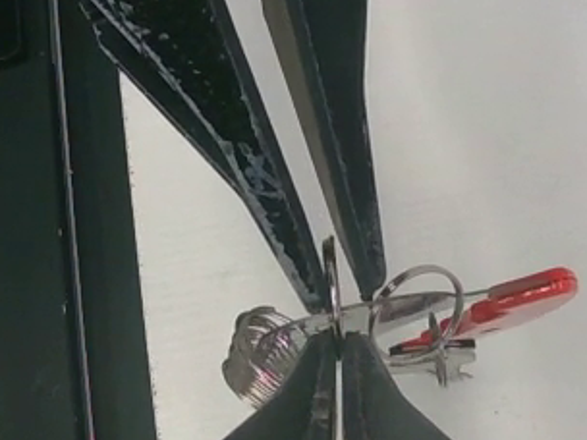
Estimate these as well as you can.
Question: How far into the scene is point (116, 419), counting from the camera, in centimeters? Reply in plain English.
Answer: In this image, the depth of point (116, 419) is roughly 36.1 centimeters.

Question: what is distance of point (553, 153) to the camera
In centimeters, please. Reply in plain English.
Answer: Seen from the camera, point (553, 153) lies at a depth of 37.2 centimeters.

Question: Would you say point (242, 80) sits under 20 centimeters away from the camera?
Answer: yes

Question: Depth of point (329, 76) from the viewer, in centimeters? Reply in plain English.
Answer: The z-distance from the camera to point (329, 76) is 12.5 centimeters.

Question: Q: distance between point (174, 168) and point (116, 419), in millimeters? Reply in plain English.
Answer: A string stretched from point (174, 168) to point (116, 419) would measure 128 millimeters.

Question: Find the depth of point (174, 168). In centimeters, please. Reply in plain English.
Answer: The estimated depth of point (174, 168) from the camera is 39.5 centimeters.

